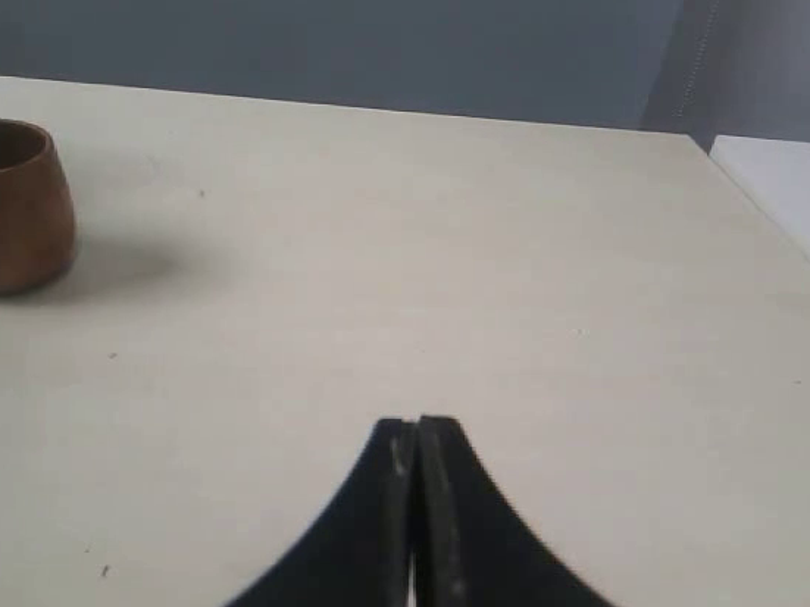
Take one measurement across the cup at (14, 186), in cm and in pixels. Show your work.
Physical size ~ 9.3 cm
Endpoints: (14, 121), (14, 291)
Size in the image = 291 - 121 = 170 px
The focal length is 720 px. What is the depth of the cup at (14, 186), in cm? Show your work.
Distance from the camera = focal length * physical size / size in the image = 720 * 9.3 / 170 = 39.4 cm
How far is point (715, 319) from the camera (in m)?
0.461
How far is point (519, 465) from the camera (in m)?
0.342
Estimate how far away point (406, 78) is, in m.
0.903
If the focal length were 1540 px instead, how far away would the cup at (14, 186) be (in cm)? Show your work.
Distance from the camera = focal length * physical size / size in the image = 1540 * 9.3 / 170 = 84.2 cm
